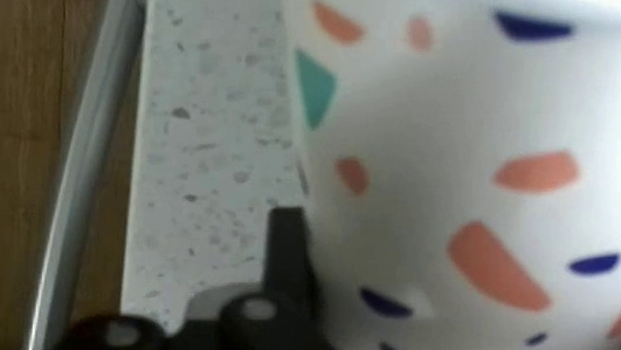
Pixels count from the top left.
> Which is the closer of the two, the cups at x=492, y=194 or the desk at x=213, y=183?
The cups
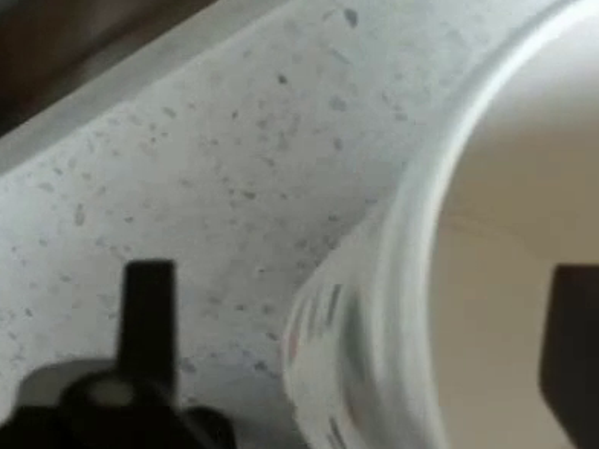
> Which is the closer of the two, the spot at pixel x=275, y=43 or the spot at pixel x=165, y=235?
The spot at pixel x=275, y=43
